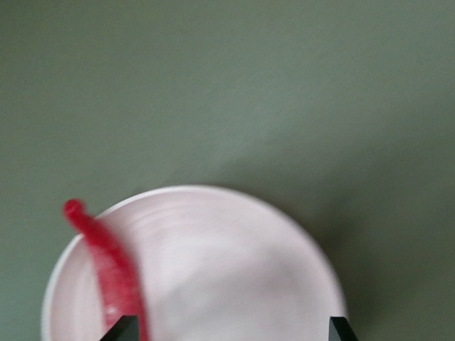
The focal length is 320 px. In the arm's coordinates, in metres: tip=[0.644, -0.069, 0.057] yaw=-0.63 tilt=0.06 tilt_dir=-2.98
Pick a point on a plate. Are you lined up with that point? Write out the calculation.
Plate: pixel (236, 274)
Going straight down, the gripper lands at: (243, 281)
Offset right in the image ≈ -0.006 m
Offset up in the image ≈ 0.006 m
Image right, in the arm's axes = (cos(yaw), sin(yaw)) = (cos(-0.63), sin(-0.63)) = (0.808, -0.589)
Image up, in the arm's axes = (-sin(yaw), cos(yaw)) = (0.589, 0.808)
Move = offset right · image right + offset up · image up = -0.006 · (0.808, -0.589) + 0.006 · (0.589, 0.808) = (-0.001, 0.008) m
Target = tip + move = (0.644, -0.069) + (-0.001, 0.008) = (0.643, -0.061) m
Distance to move = √((-0.001)² + 0.008²) = 0.008 m
Lined up (within 0.02 m)? 0.008 < 0.02, so yes
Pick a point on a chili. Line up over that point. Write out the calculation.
Chili: pixel (112, 282)
Going straight down, the gripper lands at: (243, 281)
Offset right in the image ≈ -0.083 m
Offset up in the image ≈ 0.008 m
Image right, in the arm's axes = (cos(yaw), sin(yaw)) = (cos(-0.63), sin(-0.63)) = (0.808, -0.589)
Image up, in the arm's axes = (-sin(yaw), cos(yaw)) = (0.589, 0.808)
Move = offset right · image right + offset up · image up = -0.083 · (0.808, -0.589) + 0.008 · (0.589, 0.808) = (-0.062, 0.055) m
Target = tip + move = (0.644, -0.069) + (-0.062, 0.055) = (0.582, -0.014) m
Distance to move = √((-0.062)² + 0.055²) = 0.083 m
Lined up before the move (within 0.02 m)? 0.083 ≥ 0.02, so no
